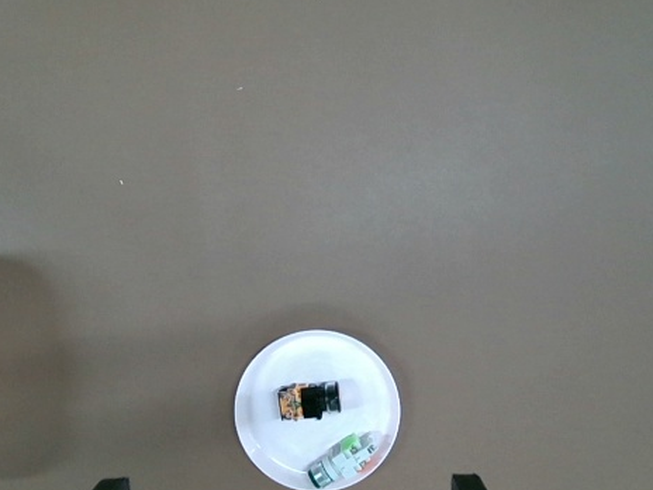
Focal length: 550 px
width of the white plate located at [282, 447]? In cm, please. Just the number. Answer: 18.1
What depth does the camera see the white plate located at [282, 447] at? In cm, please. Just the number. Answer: 62.2
